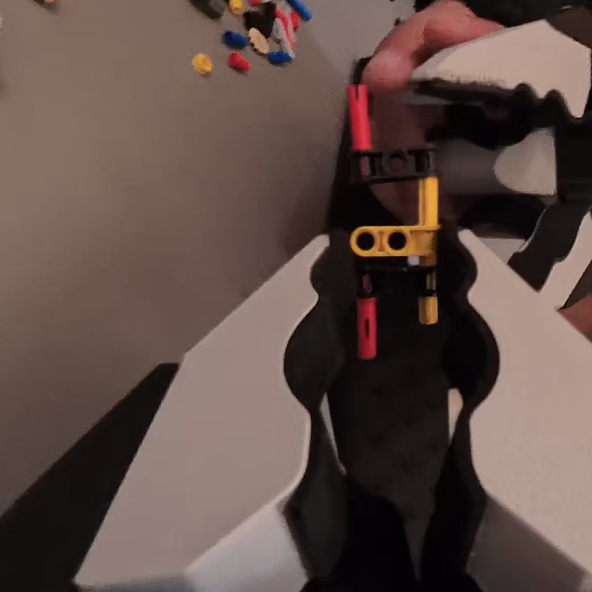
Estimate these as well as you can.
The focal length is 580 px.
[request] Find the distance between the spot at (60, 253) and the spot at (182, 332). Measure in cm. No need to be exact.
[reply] 4 centimetres
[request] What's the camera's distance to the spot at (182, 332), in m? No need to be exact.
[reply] 0.19 metres
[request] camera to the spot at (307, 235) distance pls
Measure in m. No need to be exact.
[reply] 0.28 metres
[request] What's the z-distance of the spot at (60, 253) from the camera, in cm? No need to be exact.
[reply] 17 centimetres
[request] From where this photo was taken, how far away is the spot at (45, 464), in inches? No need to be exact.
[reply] 6 inches
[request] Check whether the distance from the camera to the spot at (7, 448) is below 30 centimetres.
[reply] yes
